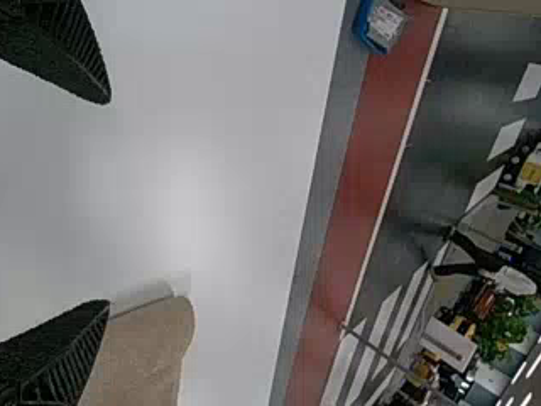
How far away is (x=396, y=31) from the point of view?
6.060ft

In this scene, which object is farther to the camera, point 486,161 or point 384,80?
point 486,161

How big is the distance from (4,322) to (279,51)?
13.29 inches

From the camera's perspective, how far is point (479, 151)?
5180 millimetres

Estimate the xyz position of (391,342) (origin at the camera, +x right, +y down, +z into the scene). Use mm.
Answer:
(1920, 2222, 5878)

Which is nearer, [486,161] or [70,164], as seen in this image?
[70,164]

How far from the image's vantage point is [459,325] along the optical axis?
8001 mm

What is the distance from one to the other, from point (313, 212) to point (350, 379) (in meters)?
3.628

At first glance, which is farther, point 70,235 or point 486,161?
point 486,161

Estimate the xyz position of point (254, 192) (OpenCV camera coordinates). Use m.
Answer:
(-0.019, -0.013, 0.431)

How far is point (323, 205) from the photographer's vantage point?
2349 mm

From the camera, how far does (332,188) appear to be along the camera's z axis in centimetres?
232.9

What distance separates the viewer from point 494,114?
496.7 centimetres

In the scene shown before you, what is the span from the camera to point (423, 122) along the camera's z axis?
3.112m

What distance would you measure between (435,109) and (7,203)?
3.440 metres

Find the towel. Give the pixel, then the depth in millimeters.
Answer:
(146, 347), 347 millimeters

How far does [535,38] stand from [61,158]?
6334 mm

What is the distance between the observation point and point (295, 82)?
0.407 metres
